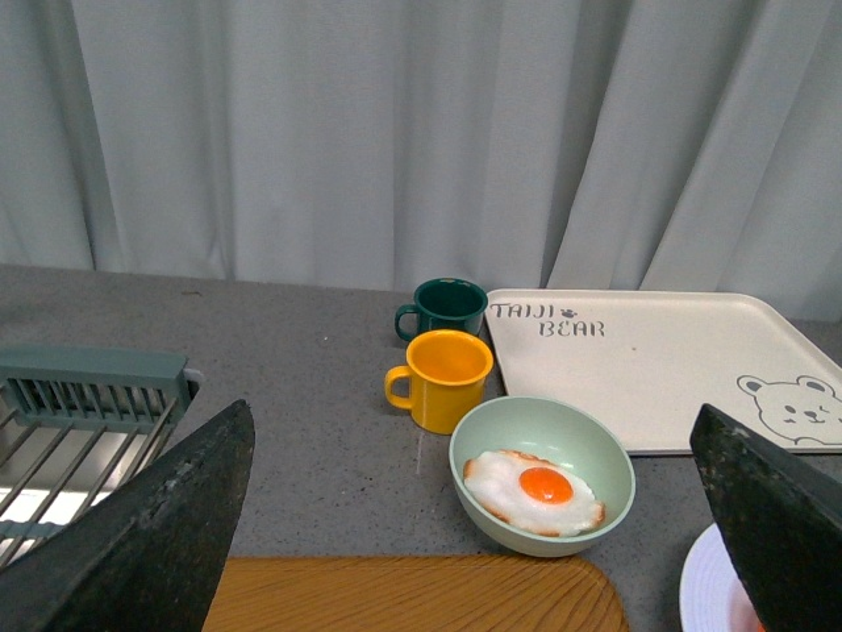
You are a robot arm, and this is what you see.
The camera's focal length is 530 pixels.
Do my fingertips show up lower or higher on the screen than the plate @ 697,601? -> In the picture, the fingertips appear higher than the plate @ 697,601.
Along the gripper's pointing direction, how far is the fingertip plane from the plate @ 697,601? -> 4.6 inches in the pointing direction.
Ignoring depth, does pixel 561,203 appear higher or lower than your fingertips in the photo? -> In the photo, pixel 561,203 appears higher than the fingertips.
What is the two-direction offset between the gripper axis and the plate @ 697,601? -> 6.5 inches to the right and 9.8 inches down.
